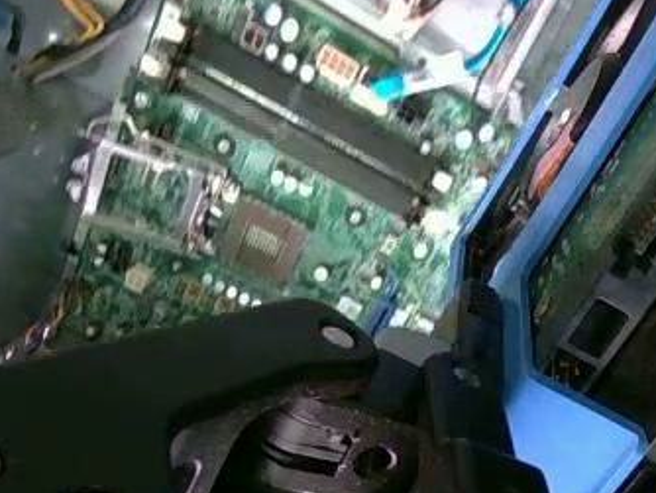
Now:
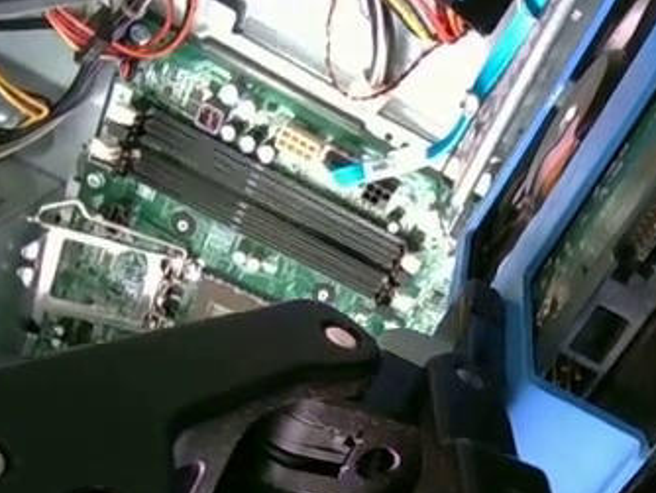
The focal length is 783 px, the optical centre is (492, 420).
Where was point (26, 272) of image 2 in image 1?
[75, 186]
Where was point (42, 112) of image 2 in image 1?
[97, 26]
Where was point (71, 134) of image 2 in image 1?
[120, 54]
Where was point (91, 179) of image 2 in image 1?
[138, 99]
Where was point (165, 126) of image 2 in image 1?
[211, 46]
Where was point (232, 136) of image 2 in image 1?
[275, 55]
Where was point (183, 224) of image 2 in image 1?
[224, 146]
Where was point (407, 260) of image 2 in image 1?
[438, 178]
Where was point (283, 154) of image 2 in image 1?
[323, 73]
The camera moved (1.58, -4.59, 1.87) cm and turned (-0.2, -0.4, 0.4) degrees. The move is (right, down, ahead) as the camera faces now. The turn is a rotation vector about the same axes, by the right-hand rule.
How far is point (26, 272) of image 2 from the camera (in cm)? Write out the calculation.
Match in image 1: (75, 186)
Lens distortion: too large to triangulate
Depth by eye ≈ 36.6 cm
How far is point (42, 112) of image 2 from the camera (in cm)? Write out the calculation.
Match in image 1: (97, 26)
Lens distortion: too large to triangulate
Depth by eye ≈ 32.9 cm
